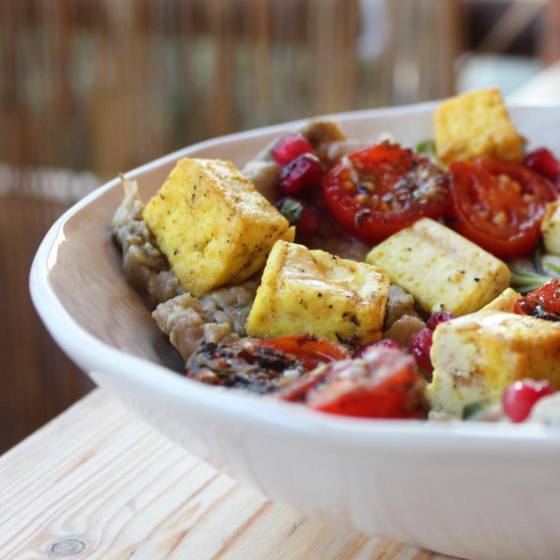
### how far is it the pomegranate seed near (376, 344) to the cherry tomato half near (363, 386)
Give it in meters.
~0.049 m

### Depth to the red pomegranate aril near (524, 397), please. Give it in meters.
~0.231 m

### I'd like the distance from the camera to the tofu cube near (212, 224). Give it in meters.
~0.296 m

